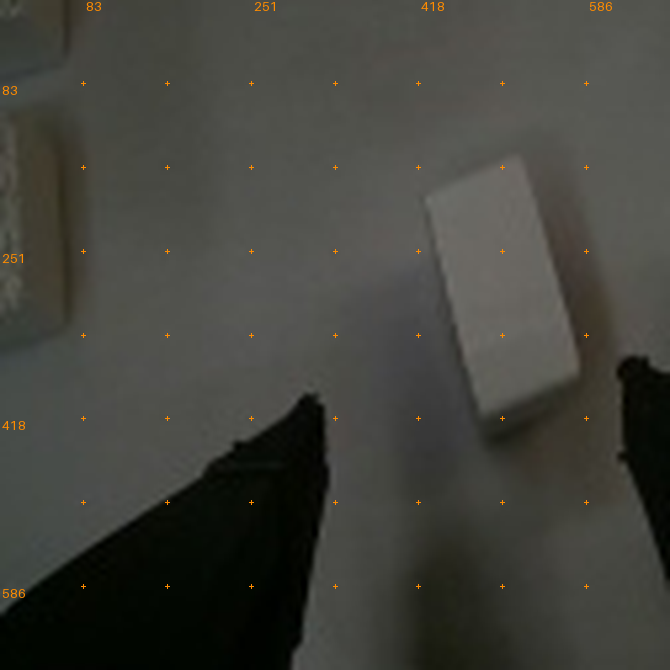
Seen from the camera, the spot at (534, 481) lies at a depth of 16.7 centimeters.
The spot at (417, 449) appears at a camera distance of 17.3 centimeters.
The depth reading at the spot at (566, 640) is 16.2 centimeters.
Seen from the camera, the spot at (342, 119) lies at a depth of 18.8 centimeters.
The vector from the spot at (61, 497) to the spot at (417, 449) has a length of 7.5 centimeters.
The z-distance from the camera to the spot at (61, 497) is 18.6 centimeters.
